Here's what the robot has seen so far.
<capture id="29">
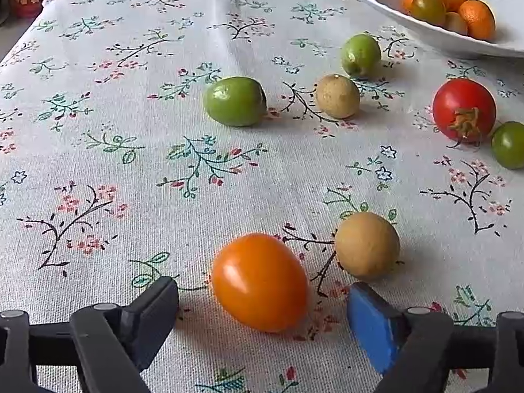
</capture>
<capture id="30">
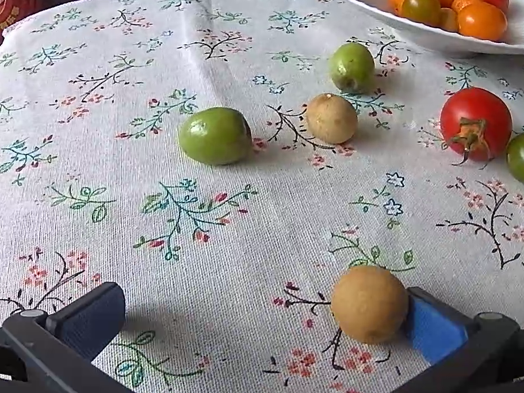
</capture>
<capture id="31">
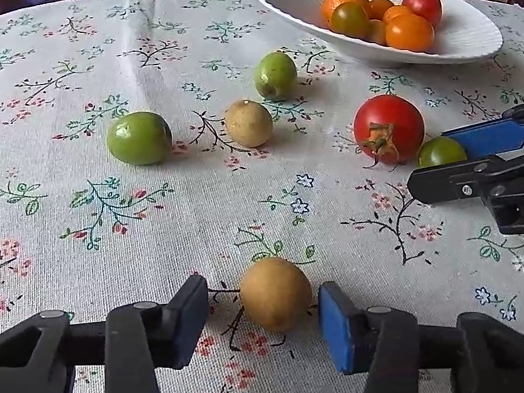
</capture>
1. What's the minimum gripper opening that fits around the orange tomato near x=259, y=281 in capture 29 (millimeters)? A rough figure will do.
31 mm
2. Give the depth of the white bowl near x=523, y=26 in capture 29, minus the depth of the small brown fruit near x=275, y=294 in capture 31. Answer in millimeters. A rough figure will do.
171 mm
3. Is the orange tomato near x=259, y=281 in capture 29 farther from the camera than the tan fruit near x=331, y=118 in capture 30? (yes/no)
no
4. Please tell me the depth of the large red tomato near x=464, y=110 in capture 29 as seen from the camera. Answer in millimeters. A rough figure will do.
211 mm
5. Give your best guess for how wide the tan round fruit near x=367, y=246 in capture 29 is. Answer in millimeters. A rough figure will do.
25 mm
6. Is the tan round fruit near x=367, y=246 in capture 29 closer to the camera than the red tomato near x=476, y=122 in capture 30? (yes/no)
yes
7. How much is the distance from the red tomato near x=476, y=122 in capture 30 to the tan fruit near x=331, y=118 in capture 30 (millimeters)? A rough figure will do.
71 mm
